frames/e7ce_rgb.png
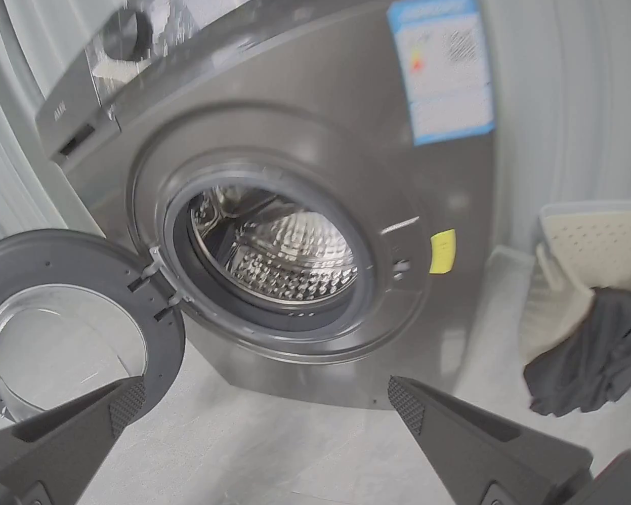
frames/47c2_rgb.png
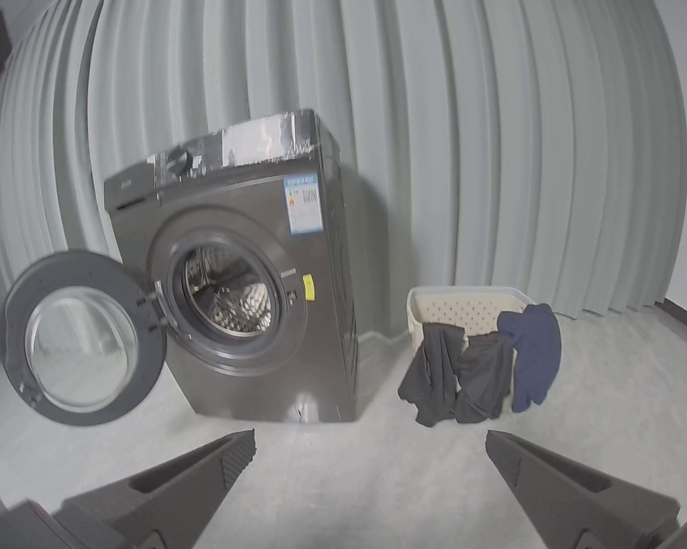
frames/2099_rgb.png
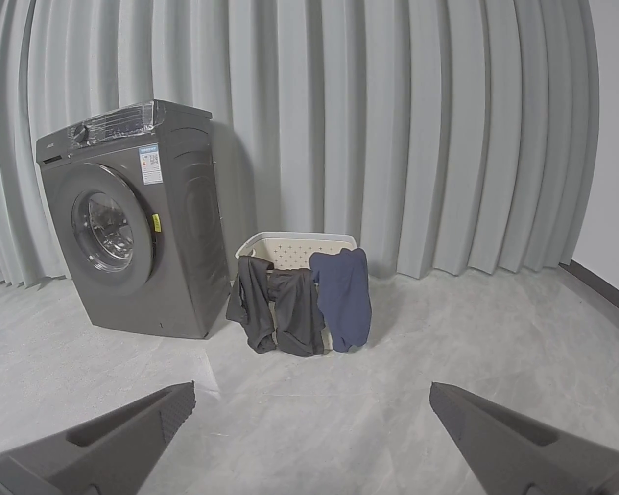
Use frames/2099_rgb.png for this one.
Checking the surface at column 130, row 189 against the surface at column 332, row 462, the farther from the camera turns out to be the surface at column 130, row 189.
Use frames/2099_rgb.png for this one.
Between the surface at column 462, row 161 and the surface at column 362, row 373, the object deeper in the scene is the surface at column 462, row 161.
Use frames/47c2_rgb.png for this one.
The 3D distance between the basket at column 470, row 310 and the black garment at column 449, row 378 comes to 310mm.
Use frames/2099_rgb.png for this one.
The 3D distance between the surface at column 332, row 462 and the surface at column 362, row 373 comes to 311mm.
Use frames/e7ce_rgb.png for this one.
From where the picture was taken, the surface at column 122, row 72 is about 200mm away.
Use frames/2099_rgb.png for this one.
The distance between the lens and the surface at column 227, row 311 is 812mm.
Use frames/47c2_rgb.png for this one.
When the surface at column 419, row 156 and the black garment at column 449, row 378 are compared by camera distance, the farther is the surface at column 419, row 156.
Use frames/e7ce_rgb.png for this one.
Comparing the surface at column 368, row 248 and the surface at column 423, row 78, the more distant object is the surface at column 368, row 248.
